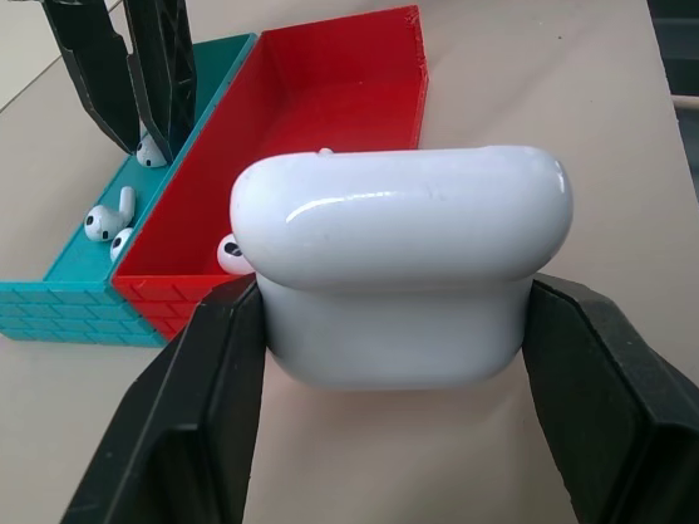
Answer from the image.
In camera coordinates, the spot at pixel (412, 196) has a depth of 6.9 cm.
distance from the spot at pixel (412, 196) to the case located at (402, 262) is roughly 0.9 cm
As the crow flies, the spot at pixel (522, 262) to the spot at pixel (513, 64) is 17.0 cm.
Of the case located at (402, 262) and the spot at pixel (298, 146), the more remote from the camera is the spot at pixel (298, 146).
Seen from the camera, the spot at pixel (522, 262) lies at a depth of 7.1 cm.
